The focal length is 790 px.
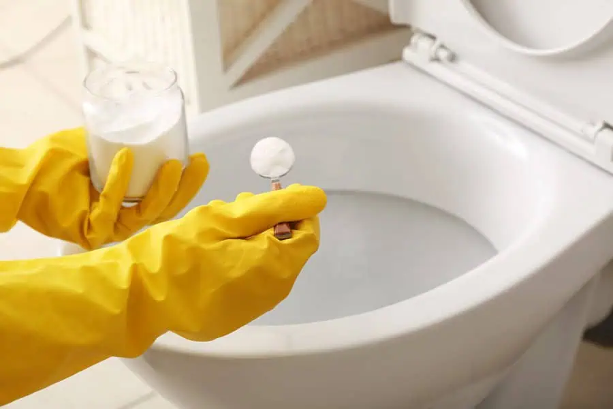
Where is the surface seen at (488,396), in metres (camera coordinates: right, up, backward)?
(0.22, -0.23, -0.94)

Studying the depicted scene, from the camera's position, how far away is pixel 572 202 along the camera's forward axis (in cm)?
76

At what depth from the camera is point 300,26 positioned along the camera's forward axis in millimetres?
1102

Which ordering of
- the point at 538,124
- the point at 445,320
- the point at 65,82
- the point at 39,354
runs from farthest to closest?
the point at 65,82 → the point at 538,124 → the point at 445,320 → the point at 39,354

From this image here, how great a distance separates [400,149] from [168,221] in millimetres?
403

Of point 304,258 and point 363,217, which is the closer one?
point 304,258

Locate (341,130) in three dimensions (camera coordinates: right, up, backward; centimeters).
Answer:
(4, 9, -94)

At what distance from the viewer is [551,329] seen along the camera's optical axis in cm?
88

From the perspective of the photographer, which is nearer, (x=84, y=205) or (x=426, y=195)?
(x=84, y=205)

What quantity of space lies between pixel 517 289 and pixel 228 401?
265mm

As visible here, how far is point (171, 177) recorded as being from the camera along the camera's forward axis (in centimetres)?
67

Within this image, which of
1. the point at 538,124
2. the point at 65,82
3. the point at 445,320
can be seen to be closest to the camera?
the point at 445,320

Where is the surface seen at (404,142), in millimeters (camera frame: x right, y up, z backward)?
(116, 73, -941)

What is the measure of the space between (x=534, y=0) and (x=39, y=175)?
20.6 inches

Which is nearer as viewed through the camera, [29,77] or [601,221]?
[601,221]

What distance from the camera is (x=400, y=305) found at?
66 cm

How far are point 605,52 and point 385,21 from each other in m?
0.46

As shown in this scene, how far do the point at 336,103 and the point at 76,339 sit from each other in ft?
1.58

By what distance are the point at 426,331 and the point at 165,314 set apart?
8.4 inches

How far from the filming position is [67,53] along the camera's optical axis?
1888 millimetres

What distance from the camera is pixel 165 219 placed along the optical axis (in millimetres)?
726

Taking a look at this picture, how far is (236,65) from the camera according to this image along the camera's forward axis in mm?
1071

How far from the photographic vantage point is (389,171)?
96 centimetres
